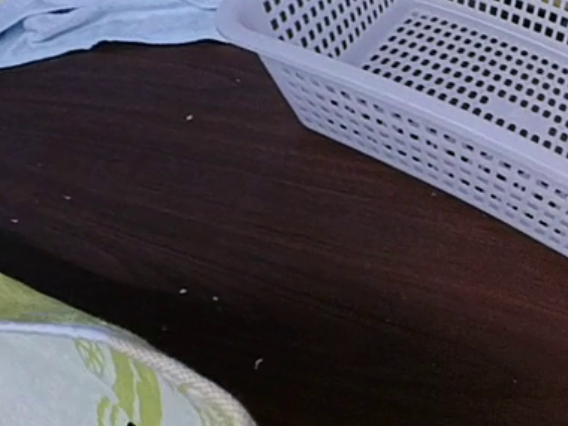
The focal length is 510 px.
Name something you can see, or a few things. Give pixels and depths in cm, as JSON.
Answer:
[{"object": "towel", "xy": [18, 395], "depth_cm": 24.8}]

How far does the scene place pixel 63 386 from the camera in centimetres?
24.1

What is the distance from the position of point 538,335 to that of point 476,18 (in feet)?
0.933

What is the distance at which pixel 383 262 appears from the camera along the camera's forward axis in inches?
11.78

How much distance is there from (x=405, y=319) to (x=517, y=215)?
90 millimetres

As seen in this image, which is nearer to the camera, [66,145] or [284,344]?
[284,344]

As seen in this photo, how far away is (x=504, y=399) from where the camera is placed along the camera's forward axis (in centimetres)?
24.3

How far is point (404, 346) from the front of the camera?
26.8 centimetres

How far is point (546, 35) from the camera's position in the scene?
38.2 cm

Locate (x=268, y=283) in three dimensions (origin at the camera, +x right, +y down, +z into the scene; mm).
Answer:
(-9, 42, 300)

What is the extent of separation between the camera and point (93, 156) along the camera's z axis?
38.1cm

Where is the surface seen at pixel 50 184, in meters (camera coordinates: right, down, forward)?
(-0.183, -0.024, 0.370)

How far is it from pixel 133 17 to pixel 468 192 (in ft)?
1.206

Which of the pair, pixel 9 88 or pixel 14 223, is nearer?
pixel 14 223

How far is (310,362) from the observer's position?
269 millimetres

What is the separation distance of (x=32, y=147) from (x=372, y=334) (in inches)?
12.62

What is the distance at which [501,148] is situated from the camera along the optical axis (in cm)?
20.6

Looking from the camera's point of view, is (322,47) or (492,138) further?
(322,47)
